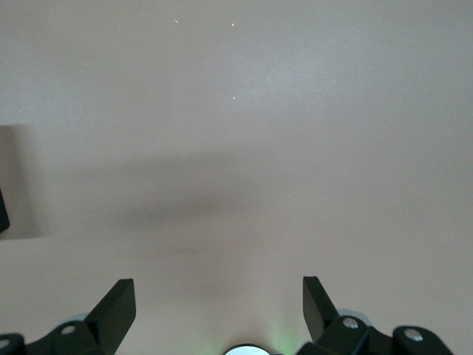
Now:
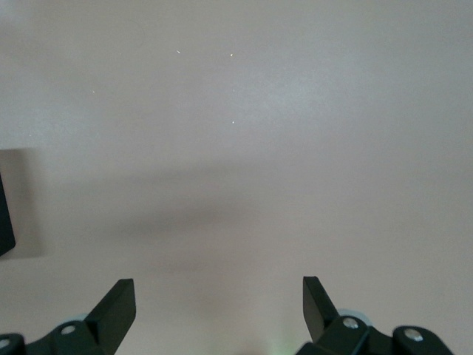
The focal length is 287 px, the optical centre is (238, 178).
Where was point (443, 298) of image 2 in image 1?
[448, 282]
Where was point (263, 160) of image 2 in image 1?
[265, 138]
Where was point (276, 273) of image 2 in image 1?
[278, 255]
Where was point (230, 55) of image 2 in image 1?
[232, 24]
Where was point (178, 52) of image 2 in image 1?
[176, 21]
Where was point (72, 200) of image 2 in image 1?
[66, 179]
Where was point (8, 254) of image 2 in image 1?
[2, 234]
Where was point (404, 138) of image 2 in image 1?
[415, 116]
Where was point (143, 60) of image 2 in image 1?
[138, 30]
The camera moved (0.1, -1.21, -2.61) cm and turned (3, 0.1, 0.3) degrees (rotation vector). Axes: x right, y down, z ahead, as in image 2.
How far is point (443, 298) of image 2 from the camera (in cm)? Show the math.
In image 1: (448, 282)
Lens distortion: small
Without the rotation = (448, 282) rotated by (-3, -0.1, -0.3) degrees = (452, 298)
Parallax in x = 452 - 443 = 9 px, too small to triangulate
Depth ≈ 66.8 cm
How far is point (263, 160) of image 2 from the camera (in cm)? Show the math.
In image 1: (265, 138)
Lens distortion: small
Without the rotation = (265, 138) rotated by (-3, -0.1, -0.3) degrees = (264, 153)
Parallax in y = 153 - 160 = -7 px, too small to triangulate
Depth ≈ 62.0 cm
